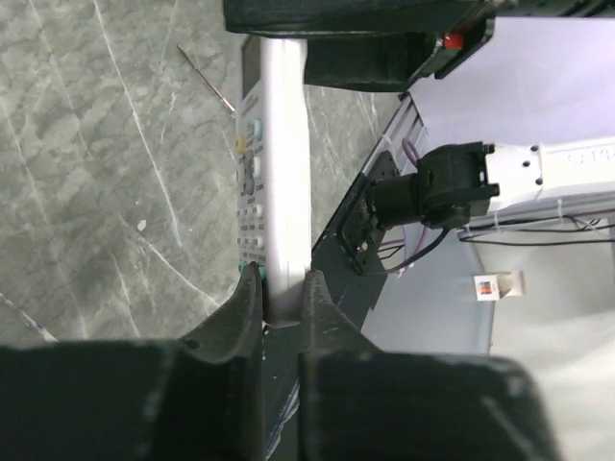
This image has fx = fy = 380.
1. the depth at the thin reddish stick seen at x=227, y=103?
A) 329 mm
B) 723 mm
A)
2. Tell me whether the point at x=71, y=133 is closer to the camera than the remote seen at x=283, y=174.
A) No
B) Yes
A)
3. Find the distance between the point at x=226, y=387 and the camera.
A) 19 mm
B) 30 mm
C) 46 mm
C)
